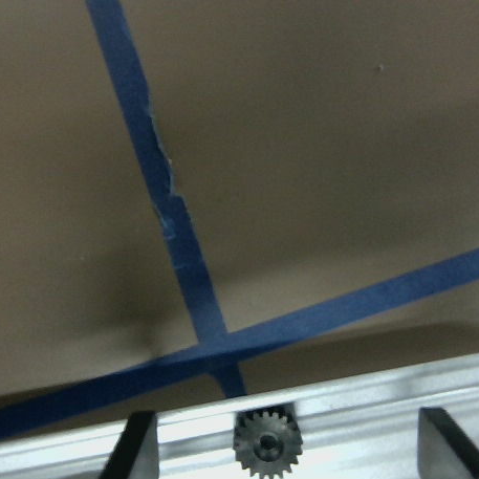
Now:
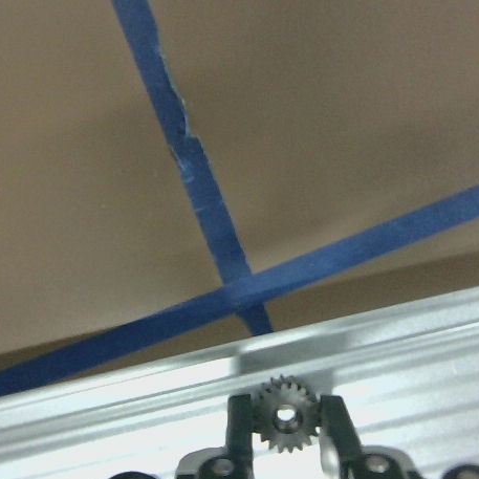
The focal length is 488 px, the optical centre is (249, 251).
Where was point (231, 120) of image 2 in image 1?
[215, 181]
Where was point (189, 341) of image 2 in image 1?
[159, 398]
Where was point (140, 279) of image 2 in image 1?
[114, 333]
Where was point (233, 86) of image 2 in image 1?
[219, 149]
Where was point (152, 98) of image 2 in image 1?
[139, 155]
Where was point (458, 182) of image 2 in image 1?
[432, 254]
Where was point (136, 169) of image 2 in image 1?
[118, 223]
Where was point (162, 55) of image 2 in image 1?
[152, 115]
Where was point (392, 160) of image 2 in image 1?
[370, 230]
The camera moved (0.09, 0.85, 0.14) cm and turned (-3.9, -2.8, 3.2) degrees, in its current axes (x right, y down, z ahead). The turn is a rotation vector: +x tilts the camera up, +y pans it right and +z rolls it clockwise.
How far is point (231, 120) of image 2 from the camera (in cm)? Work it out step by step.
Match in image 1: (215, 181)
Lens distortion: small
Corrected for the turn = (215, 181) rotated by (3.9, 2.8, -3.2) degrees = (234, 148)
Disparity in y = 148 - 120 = 28 px
Pixels from centre = 148 - 251 = -103 px
Depth = (focal length × move down - pixels from centre × move ahead) / disparity = (488 × 0.85 - (-103) × 0.14) / 28 = (414.8 - (-14.42)) / 28 = 429.22 / 28 = 15.3 cm
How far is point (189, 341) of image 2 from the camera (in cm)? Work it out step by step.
Match in image 1: (159, 398)
Lens distortion: small
Corrected for the turn = (159, 398) rotated by (3.9, 2.8, -3.2) degrees = (192, 366)
Disparity in y = 366 - 341 = 25 px
Pixels from centre = 366 - 251 = 115 px
Depth = (focal length × move down - pixels from centre × move ahead) / disparity = (488 × 0.85 - 115 × 0.14) / 25 = (414.8 - 16.1) / 25 = 398.7 / 25 = 15.9 cm
